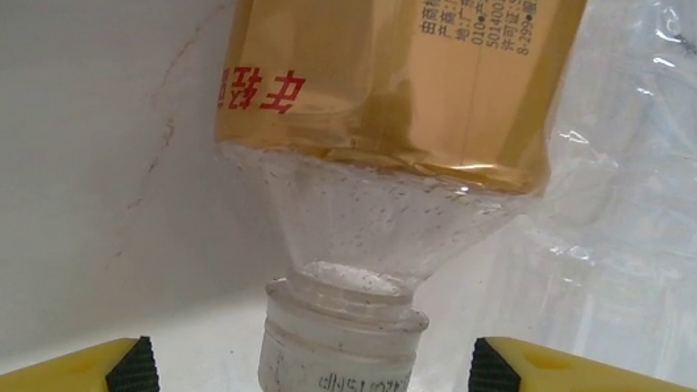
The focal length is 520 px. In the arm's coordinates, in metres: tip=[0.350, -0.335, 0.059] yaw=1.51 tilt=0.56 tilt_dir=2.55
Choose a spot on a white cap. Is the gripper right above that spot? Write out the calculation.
White cap: pixel (335, 370)
Where the gripper would land: (311, 364)
Offset right in the image ~ 0.003 m
Offset up in the image ~ 0.001 m
Image right, in the arm's axes = (cos(yaw), sin(yaw)) = (cos(1.51), sin(1.51)) = (0.061, 0.998)
Image up, in the arm's axes = (-sin(yaw), cos(yaw)) = (-0.998, 0.061)
Move = offset right * image right + offset up * image up = 0.003 * (0.061, 0.998) + 0.001 * (-0.998, 0.061) = (-0.001, 0.003) m
Target = tip + move = (0.350, -0.335) + (-0.001, 0.003) = (0.349, -0.332) m
Distance to move = sqrt((-0.001)**2 + 0.003**2) = 0.003 m
Lined up (within 0.02 m)? 0.003 < 0.02, so yes
